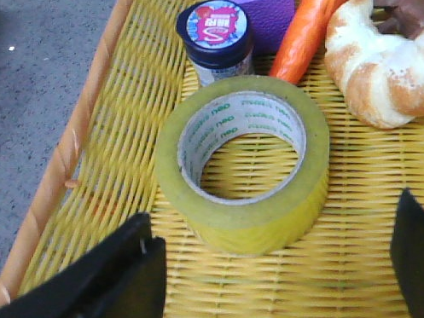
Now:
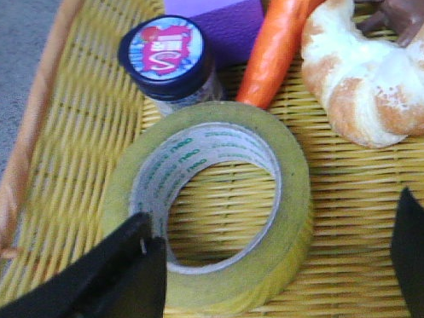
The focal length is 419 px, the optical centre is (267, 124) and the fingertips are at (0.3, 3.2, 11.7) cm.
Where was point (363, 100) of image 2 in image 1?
[378, 81]
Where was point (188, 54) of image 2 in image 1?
[234, 30]
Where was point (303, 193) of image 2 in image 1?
[324, 151]
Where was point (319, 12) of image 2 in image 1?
[344, 8]
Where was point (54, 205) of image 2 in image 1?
[107, 153]
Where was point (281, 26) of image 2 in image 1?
[309, 20]
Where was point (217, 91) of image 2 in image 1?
[251, 71]
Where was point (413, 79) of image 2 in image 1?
[420, 64]
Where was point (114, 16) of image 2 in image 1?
[164, 3]
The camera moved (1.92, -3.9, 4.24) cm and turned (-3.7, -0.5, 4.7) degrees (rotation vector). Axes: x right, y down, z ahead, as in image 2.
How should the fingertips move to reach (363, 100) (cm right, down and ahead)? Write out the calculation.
Same point in image 1: (378, 81)
Lens distortion: small
Without the rotation = (378, 81) rotated by (3.7, 0.5, -4.7) degrees = (378, 44)
Disparity in y = 44 - 100 = -56 px
Pixels from centre = 44 - 124 = -80 px
Depth = (focal length * move down - pixels from centre * move ahead) / disparity = (419 * (-3.9) - (-80) * 4.24) / (-56) = (-1634.1 - (-339.2)) / (-56) = -1294.9 / (-56) = 23.1 cm
Right of the camera = (x - centre x) * depth / focal length = (363 - 267) * 23.1 / 419 = 5.3 cm
Down from the camera = (y - centre y) * depth / focal length = (100 - 124) * 23.1 / 419 = -1.3 cm
Offset = (right, down, depth) - fingertips = (5.3, -1.3, 23.1) - (0.3, 3.2, 11.7) = (5.0, -4.5, 11.4) cm
Is that point where the fingertips would close? no
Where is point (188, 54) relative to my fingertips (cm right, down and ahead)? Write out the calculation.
Same point in image 1: (234, 30)
Lens distortion: small
Without the rotation = (234, 30) rotated by (3.7, 0.5, -4.7) degrees = (228, 4)
Disparity in y = 4 - 54 = -50 px
Pixels from centre = 4 - 124 = -120 px
Depth = (focal length * move down - pixels from centre * move ahead) / disparity = (419 * (-3.9) - (-120) * 4.24) / (-50) = (-1634.1 - (-508.8)) / (-50) = -1125.3 / (-50) = 22.5 cm
Right of the camera = (x - centre x) * depth / focal length = (188 - 267) * 22.5 / 419 = -4.2 cm
Down from the camera = (y - centre y) * depth / focal length = (54 - 124) * 22.5 / 419 = -3.8 cm
Offset = (right, down, depth) - fingertips = (-4.2, -3.8, 22.5) - (0.3, 3.2, 11.7) = (-4.5, -7.0, 10.8) cm
Is that point where the fingertips would close? no
